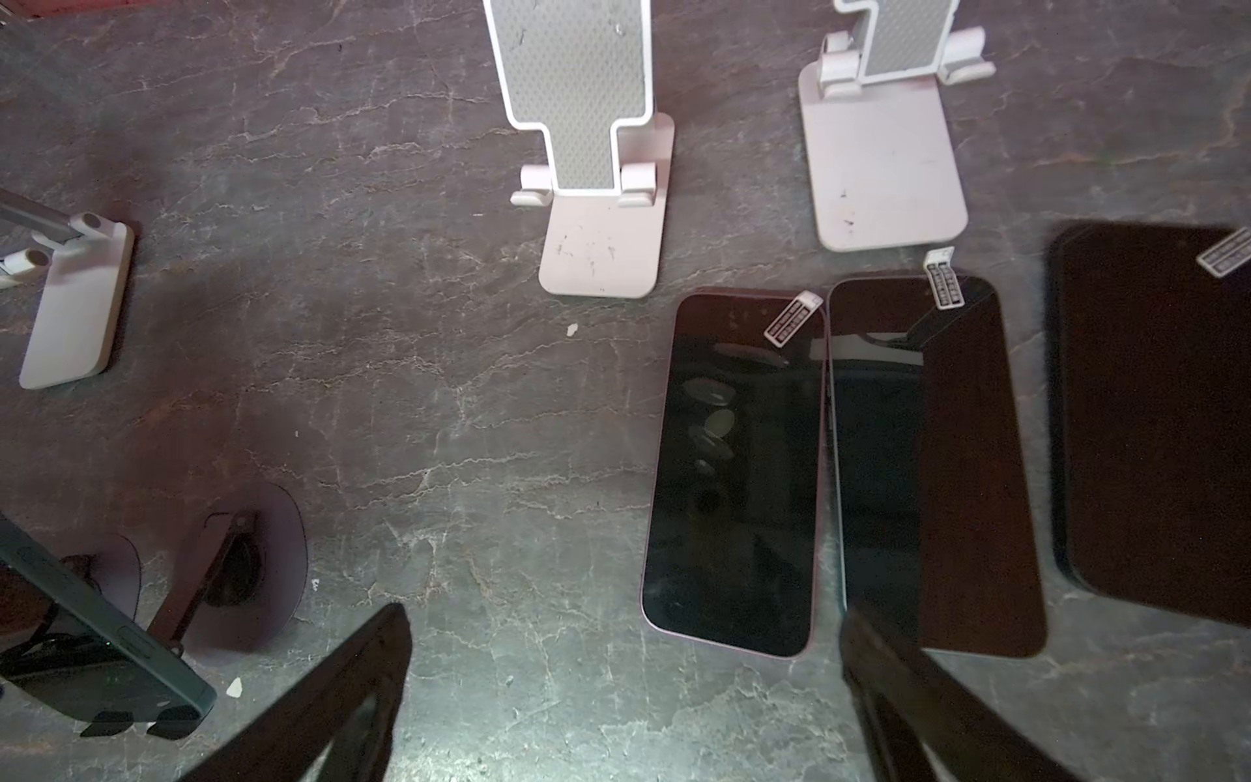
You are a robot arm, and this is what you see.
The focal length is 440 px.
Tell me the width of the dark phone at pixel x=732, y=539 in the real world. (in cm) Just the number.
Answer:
7.0
